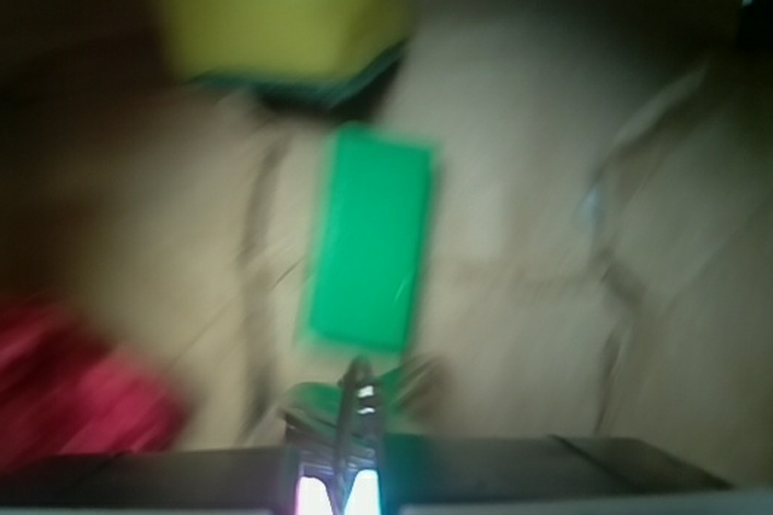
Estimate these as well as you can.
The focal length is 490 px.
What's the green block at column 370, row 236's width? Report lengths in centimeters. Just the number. 3.0
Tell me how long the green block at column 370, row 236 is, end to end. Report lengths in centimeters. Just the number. 6.0
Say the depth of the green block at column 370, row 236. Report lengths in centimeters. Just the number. 13.4
